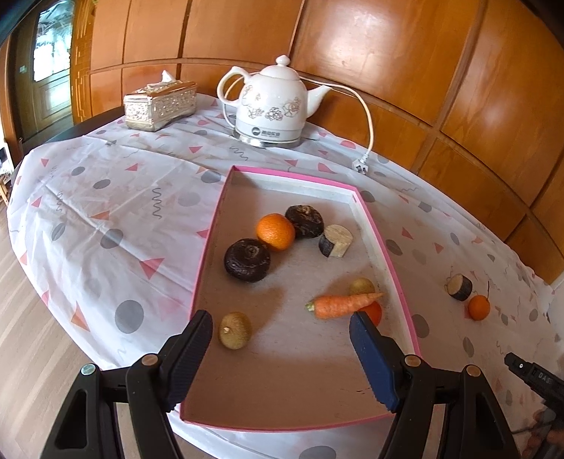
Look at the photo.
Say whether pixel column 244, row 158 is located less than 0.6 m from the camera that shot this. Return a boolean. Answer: True
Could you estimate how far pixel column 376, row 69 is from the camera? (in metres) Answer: Around 0.396 m.
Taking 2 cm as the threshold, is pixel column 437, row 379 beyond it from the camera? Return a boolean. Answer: True
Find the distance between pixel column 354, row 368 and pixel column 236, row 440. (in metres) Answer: Around 0.114 m.
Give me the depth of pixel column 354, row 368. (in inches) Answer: Around 6.3 in.
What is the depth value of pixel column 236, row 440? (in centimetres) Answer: Around 11.6 cm.
